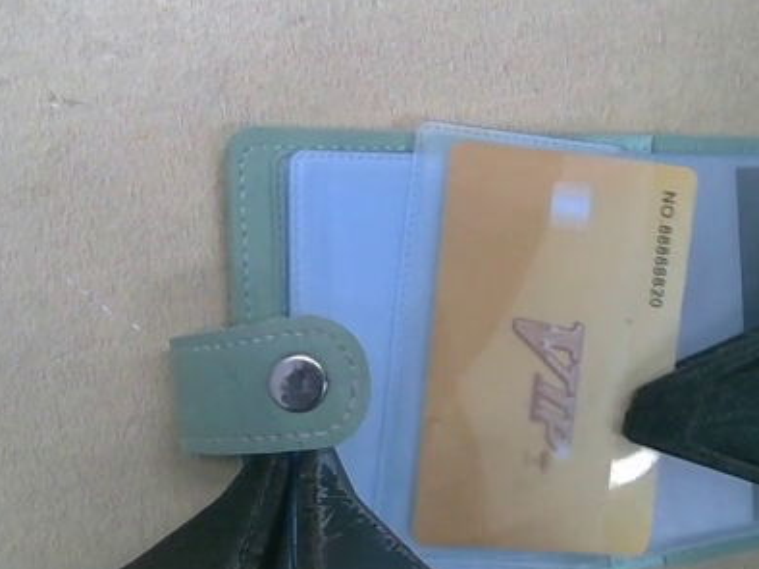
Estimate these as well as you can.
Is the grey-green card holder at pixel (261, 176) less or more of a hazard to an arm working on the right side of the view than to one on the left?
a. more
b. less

b.

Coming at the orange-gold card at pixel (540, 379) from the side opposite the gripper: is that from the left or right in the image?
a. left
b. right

b.

